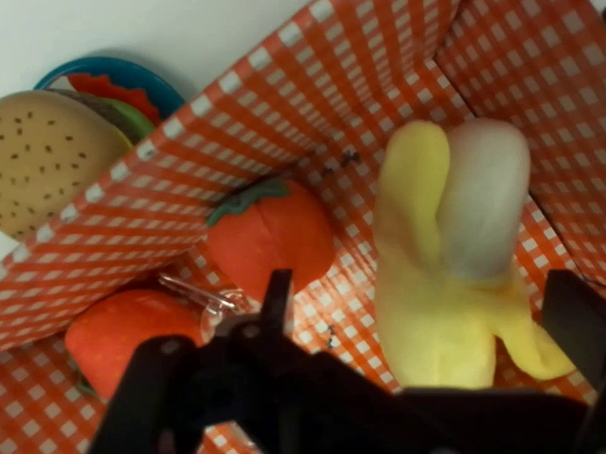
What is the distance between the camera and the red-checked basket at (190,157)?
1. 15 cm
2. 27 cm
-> 1.
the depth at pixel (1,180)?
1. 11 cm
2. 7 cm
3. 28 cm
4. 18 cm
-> 4.
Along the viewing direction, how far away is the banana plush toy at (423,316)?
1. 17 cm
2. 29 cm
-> 1.
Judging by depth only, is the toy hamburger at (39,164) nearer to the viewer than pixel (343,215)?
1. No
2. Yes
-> 2.
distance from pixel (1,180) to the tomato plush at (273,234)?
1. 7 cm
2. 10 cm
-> 2.
